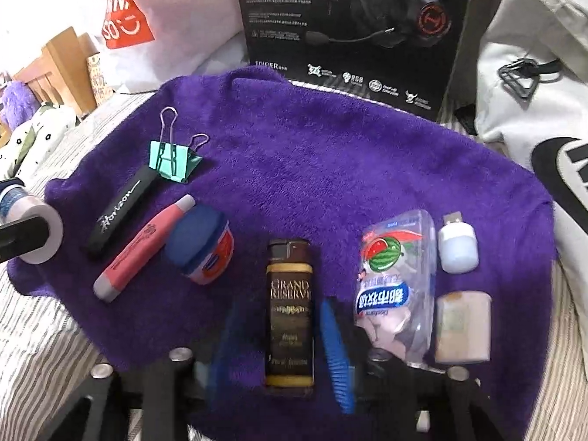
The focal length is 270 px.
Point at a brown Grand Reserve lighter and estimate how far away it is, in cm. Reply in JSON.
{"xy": [290, 270], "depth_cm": 13.2}
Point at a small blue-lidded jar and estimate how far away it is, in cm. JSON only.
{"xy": [200, 243], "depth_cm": 11.8}
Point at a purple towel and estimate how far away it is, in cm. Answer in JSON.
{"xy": [318, 166], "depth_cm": 17.9}
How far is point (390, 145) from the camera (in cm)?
16.9
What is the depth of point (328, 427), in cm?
10.1
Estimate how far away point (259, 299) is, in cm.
13.8
